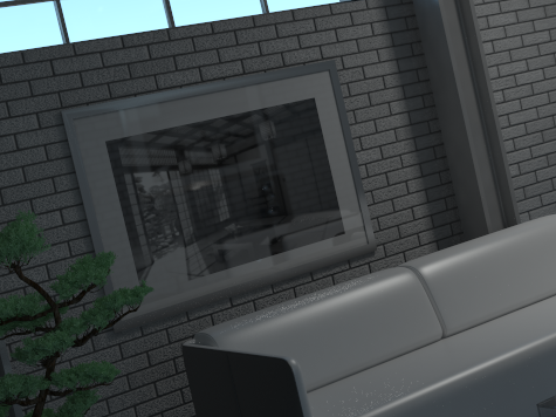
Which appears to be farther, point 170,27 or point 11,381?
point 170,27

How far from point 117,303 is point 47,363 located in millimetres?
288

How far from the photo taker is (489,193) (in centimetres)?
555

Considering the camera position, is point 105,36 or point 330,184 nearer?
point 105,36

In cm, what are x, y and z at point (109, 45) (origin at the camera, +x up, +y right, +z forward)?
(74, -76, 473)

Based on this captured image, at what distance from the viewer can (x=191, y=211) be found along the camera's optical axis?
487cm

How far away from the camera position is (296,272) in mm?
5141

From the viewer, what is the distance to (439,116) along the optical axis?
5.54 metres

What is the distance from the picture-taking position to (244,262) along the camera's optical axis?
500 cm

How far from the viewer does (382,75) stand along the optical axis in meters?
5.50

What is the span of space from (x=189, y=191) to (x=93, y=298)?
2.20ft

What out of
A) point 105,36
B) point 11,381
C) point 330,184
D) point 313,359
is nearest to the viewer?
point 11,381

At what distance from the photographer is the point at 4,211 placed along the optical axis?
4449 millimetres

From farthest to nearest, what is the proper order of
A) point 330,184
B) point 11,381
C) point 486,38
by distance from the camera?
point 486,38 → point 330,184 → point 11,381

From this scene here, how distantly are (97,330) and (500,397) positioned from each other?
1.63 m

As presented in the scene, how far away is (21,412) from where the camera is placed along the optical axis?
4.14m

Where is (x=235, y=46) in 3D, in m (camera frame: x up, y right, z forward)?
(0.79, -0.20, 5.06)

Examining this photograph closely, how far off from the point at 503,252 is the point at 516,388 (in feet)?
3.25

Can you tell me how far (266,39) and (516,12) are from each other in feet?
5.66

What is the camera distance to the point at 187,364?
13.9 ft

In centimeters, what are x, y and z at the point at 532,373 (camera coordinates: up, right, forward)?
(-65, 100, 406)

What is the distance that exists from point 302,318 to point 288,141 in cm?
117

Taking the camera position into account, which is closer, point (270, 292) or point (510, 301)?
point (510, 301)
